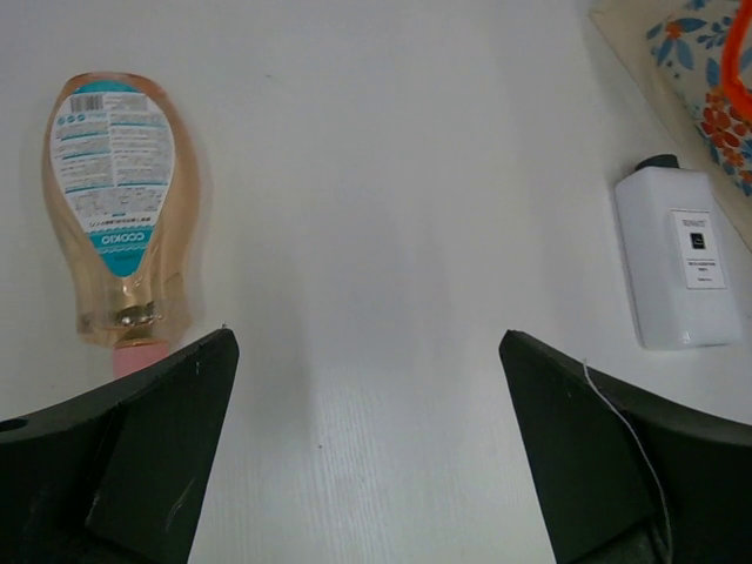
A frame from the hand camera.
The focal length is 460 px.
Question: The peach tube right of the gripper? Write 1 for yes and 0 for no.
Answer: 0

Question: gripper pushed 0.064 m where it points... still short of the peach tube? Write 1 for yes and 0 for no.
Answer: 1

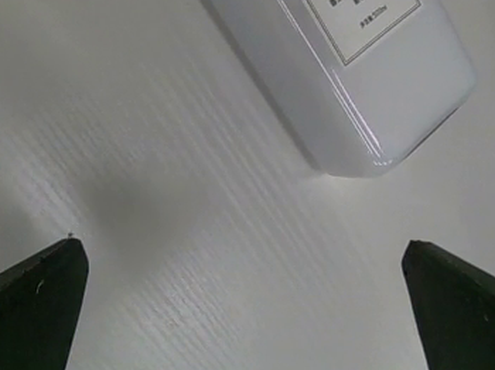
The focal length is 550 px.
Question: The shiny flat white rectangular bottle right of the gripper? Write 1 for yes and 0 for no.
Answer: 1

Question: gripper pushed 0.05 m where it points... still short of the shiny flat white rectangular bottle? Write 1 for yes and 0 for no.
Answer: 1

